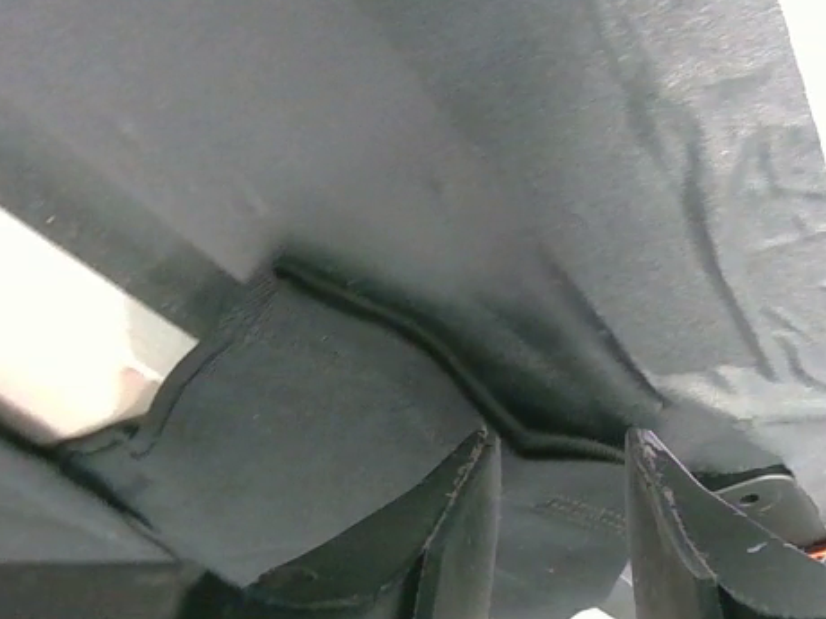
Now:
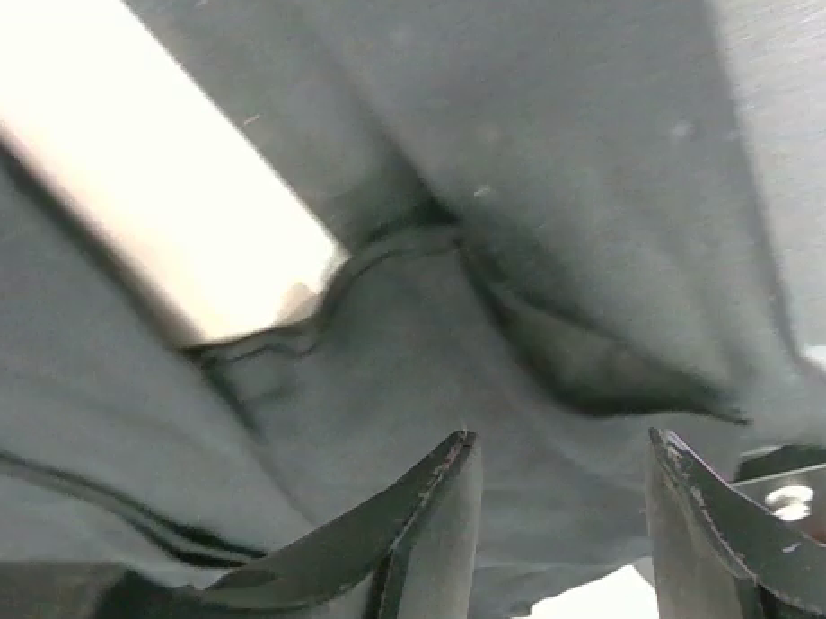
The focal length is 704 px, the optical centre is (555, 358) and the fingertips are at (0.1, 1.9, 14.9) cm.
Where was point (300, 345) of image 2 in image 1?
[151, 432]
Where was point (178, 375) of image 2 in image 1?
[41, 474]
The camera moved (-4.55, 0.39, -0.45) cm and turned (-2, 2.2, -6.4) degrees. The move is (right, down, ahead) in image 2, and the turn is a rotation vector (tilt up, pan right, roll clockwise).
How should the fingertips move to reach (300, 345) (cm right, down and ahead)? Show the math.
In image 1: (151, 432)
Lens distortion: small
Corrected for the turn = (151, 432) rotated by (2, -2.2, 6.4) degrees = (111, 361)
Parallax in x = 111 - 300 = -189 px
Pixels from centre = 111 - 555 = -444 px
Depth = (focal length × move right - pixels from centre × move ahead) / parallax = (704 × (-4.55) - (-444) × (-0.45)) / (-189) = (-3203.2 - 199.8) / (-189) = -3403 / (-189) = 18.0 cm
Right of the camera = (x - centre x) × depth / focal length = (300 - 555) × 18.0 / 704 = -6.5 cm
Down from the camera = (y - centre y) × depth / focal length = (345 - 358) × 18.0 / 704 = -0.3 cm
From the fingertips = (right, down, depth) - fingertips = (-6.5, -0.3, 18.0) - (0.1, 1.9, 14.9) = (-6.6, -2.2, 3.1) cm
Is that point where the fingertips would close? no
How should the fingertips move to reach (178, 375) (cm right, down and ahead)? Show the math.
In image 1: (41, 474)
Lens distortion: small
Corrected for the turn = (41, 474) rotated by (2, -2.2, 6.4) degrees = (-8, 391)
Parallax in x = -8 - 178 = -186 px
Pixels from centre = -8 - 555 = -563 px
Depth = (focal length × move right - pixels from centre × move ahead) / parallax = (704 × (-4.55) - (-563) × (-0.45)) / (-186) = (-3203.2 - 253.35) / (-186) = -3456.55 / (-186) = 18.6 cm
Right of the camera = (x - centre x) × depth / focal length = (178 - 555) × 18.6 / 704 = -10.0 cm
Down from the camera = (y - centre y) × depth / focal length = (375 - 358) × 18.6 / 704 = 0.4 cm
From the fingertips = (right, down, depth) - fingertips = (-10.0, 0.4, 18.6) - (0.1, 1.9, 14.9) = (-10.1, -1.5, 3.7) cm
Is that point where the fingertips would close? no
